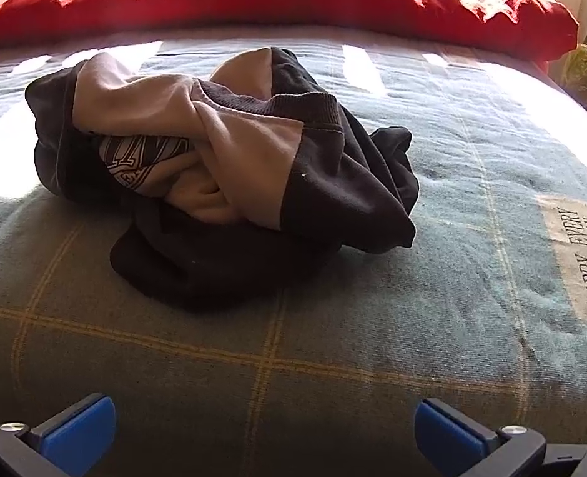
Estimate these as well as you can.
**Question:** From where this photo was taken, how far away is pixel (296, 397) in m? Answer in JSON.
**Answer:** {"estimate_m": 0.249}

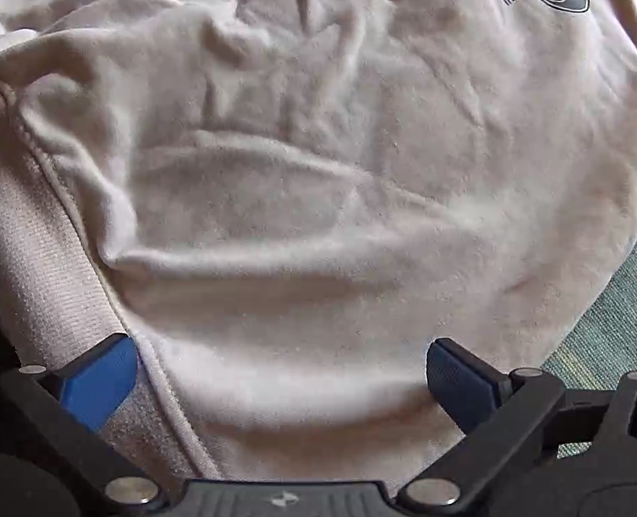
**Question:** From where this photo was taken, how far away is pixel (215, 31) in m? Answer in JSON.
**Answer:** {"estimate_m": 0.203}

